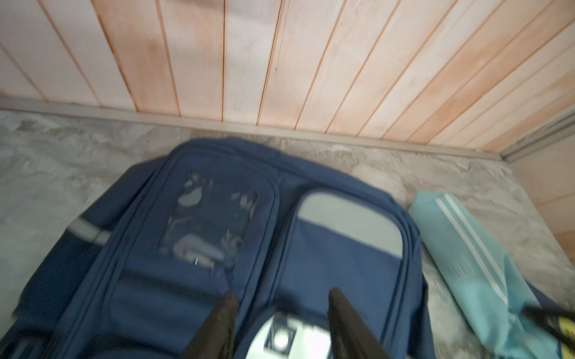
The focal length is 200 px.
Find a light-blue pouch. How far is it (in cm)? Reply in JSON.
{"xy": [466, 248], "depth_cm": 30.5}
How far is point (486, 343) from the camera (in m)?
0.272
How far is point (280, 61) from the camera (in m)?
0.300
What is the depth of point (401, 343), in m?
0.202
